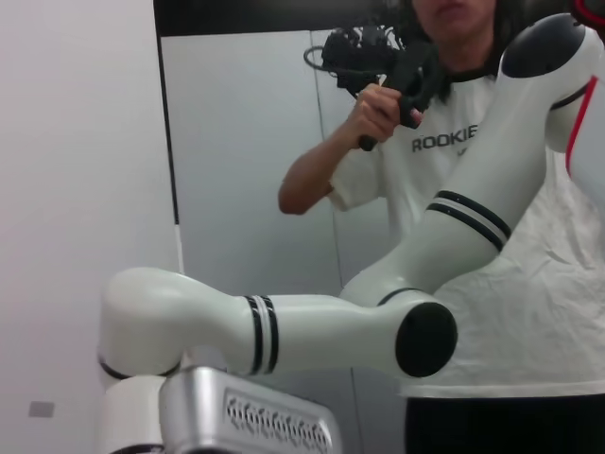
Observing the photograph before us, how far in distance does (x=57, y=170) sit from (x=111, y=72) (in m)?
0.17

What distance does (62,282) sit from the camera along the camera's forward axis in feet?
2.61

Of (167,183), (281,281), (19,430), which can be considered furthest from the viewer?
(281,281)

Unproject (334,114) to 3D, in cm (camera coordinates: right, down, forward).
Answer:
(9.9, -30.0, 150.4)

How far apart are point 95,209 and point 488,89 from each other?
0.65 metres

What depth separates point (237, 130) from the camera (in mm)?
1458

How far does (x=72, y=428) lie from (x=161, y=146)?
1.361ft

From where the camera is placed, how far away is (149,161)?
33.98 inches

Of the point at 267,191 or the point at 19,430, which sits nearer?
the point at 19,430

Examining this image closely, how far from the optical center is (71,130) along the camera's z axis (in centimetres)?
82.9

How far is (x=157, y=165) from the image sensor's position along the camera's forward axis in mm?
867

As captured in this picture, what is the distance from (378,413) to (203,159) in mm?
763

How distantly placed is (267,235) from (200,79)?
427 millimetres

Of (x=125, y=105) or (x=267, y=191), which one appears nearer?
(x=125, y=105)

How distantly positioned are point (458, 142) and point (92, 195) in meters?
0.58

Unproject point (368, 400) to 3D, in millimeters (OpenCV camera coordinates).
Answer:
(177, 421, 1423)

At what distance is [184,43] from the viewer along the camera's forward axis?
1464 mm

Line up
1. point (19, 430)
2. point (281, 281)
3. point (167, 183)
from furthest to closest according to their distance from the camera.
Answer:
point (281, 281) > point (167, 183) > point (19, 430)

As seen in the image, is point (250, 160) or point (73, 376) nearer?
point (73, 376)

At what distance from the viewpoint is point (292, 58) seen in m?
1.51

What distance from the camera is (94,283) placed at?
81.0 centimetres

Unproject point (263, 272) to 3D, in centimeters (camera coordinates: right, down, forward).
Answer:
(-8.2, 10.7, 142.1)

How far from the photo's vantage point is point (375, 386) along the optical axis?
143.2 centimetres
